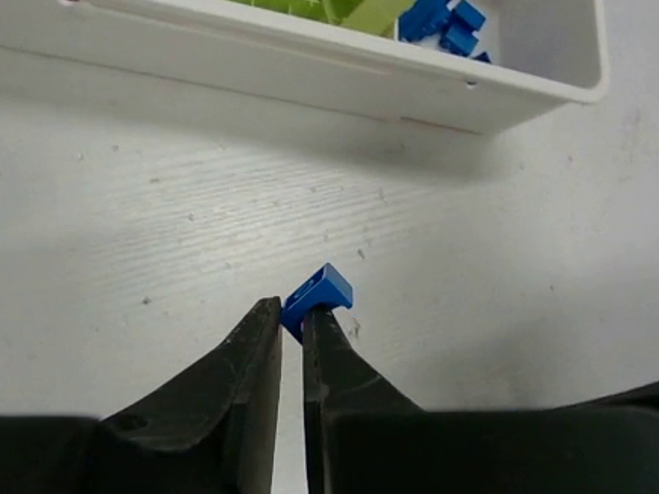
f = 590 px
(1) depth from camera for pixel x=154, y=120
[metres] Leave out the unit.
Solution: 0.241
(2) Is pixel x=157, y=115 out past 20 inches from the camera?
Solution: no
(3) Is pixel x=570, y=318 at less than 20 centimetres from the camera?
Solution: no
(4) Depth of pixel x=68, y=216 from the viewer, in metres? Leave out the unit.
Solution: 0.222
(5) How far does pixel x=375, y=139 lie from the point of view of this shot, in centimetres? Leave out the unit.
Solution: 27.6
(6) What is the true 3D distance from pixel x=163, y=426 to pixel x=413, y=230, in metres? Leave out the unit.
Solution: 0.211
